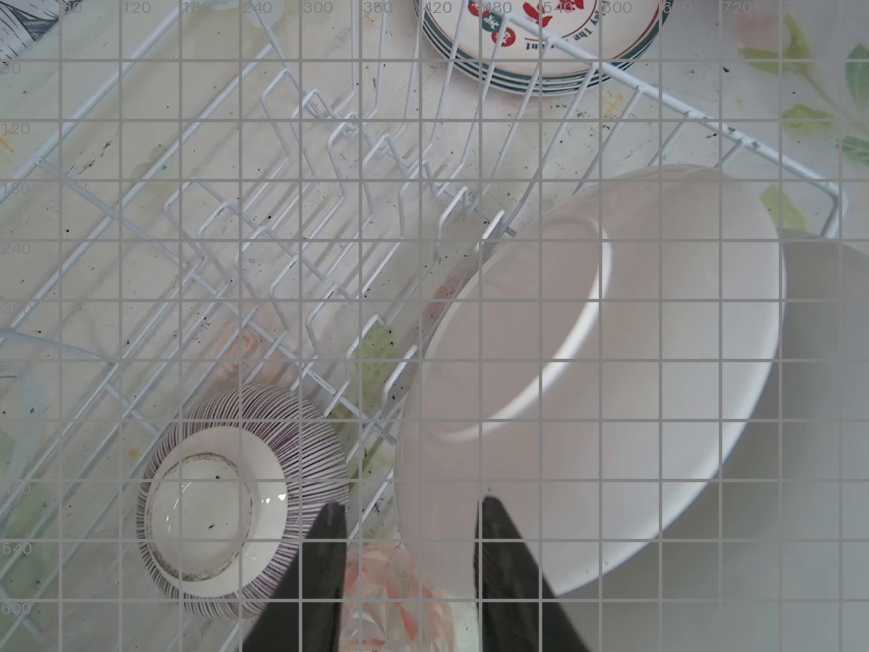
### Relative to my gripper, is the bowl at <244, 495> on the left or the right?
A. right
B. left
B

